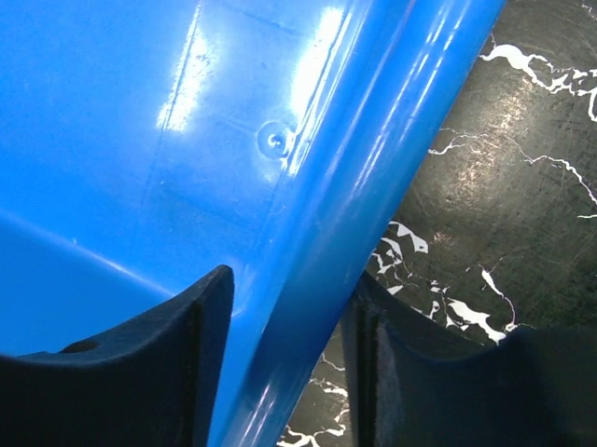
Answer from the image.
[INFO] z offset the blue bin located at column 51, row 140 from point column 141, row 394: 18.5 cm
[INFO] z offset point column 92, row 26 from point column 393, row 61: 13.2 cm
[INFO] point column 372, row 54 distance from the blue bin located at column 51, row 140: 19.9 cm
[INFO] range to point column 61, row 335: 21.5 cm
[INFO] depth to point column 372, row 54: 19.9 cm
